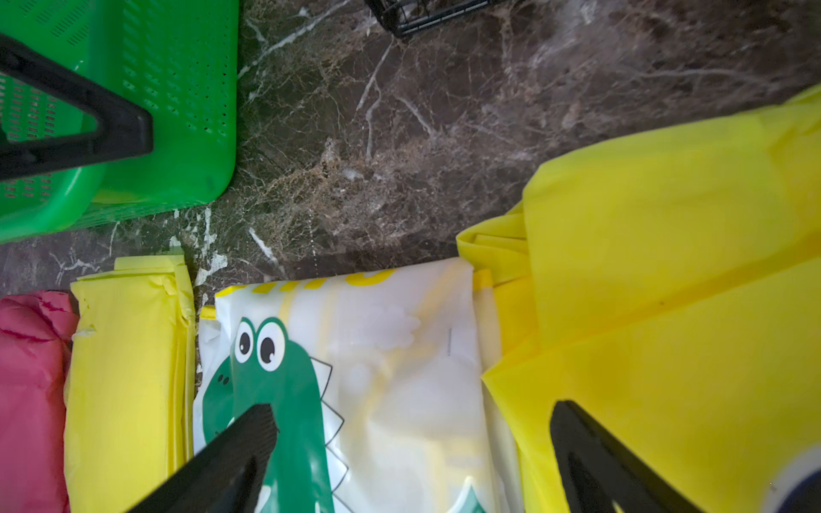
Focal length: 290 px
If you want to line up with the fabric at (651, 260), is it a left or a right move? right
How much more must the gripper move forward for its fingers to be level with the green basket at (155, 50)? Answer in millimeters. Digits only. 151
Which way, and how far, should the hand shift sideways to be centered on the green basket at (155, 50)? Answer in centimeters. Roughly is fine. 16 left
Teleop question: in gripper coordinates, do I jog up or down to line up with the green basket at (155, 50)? up
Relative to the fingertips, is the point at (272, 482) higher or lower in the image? lower
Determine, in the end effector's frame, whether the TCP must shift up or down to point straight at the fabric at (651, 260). up
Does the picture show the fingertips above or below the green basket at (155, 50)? below
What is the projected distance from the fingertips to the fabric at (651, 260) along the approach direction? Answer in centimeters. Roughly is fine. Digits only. 4
